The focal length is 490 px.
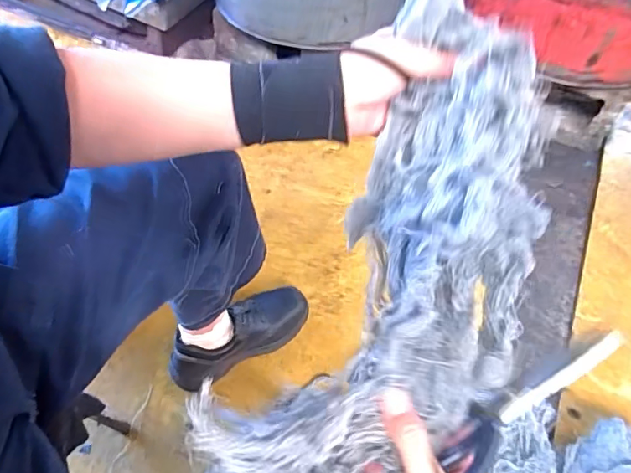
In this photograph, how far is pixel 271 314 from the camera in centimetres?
87.4

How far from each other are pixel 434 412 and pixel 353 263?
2.303 ft

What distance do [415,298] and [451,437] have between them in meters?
0.087

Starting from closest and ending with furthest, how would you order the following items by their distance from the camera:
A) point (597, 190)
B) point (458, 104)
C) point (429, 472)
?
point (429, 472) < point (458, 104) < point (597, 190)

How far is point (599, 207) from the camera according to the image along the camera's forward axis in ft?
3.715

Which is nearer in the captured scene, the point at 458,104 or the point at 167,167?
the point at 458,104

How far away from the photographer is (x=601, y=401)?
877 mm

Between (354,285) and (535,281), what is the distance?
1.165ft

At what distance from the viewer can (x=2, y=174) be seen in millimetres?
302

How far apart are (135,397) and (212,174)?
1.728ft

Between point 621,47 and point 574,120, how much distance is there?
25.3 cm

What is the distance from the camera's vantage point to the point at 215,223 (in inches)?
20.46

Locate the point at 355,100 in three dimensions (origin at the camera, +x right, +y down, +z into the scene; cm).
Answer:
(2.7, -9.9, 35.9)

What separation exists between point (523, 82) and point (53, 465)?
461 mm

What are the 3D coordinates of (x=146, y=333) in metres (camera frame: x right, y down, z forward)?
(-0.313, 0.177, 0.879)

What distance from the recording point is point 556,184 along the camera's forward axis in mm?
1181

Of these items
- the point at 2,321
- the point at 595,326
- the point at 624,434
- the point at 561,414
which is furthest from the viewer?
the point at 595,326

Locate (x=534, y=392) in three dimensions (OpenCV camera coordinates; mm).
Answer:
(132, 95, 320)

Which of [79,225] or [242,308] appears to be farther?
[242,308]

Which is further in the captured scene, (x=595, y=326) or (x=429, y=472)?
(x=595, y=326)

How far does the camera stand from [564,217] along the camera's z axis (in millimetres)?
1117

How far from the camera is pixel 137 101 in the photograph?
1.117 ft

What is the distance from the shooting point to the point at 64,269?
450 mm
